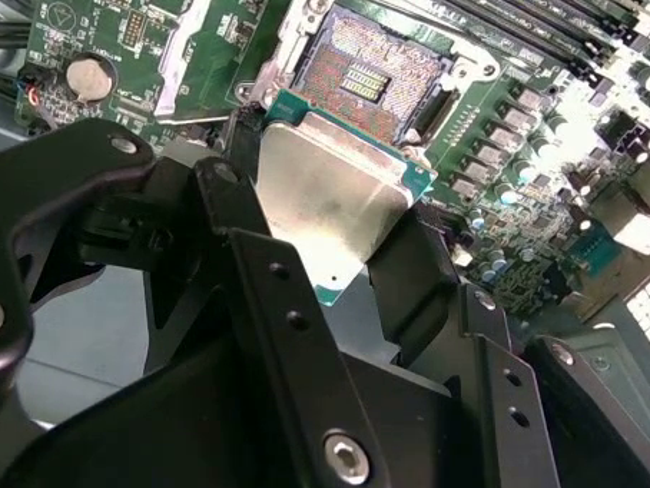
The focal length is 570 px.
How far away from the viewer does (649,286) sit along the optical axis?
11.18 inches

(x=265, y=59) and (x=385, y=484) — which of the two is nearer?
(x=385, y=484)

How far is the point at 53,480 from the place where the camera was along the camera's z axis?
0.184ft

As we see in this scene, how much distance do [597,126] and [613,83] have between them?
0.116ft

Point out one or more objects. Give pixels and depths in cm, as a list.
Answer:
- cpu cover (183, 43): 18.6 cm

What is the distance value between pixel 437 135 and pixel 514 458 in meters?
0.20

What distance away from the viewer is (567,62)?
25.1 centimetres

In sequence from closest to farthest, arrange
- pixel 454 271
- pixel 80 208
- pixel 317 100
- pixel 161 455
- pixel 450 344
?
pixel 161 455, pixel 80 208, pixel 450 344, pixel 454 271, pixel 317 100

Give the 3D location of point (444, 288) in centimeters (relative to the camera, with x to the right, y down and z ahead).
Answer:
(2.7, 1.0, 13.3)

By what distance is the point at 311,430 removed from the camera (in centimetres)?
6.7

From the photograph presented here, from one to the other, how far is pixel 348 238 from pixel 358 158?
0.02m

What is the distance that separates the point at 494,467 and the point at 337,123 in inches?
3.70

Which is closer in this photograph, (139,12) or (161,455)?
(161,455)

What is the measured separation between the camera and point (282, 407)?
0.225 ft

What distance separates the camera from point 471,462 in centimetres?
8.4

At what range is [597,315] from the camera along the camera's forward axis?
30.6 centimetres

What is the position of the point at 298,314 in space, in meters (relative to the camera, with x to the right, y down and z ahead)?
(-0.004, 0.010, 0.084)

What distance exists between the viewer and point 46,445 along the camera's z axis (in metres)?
0.06
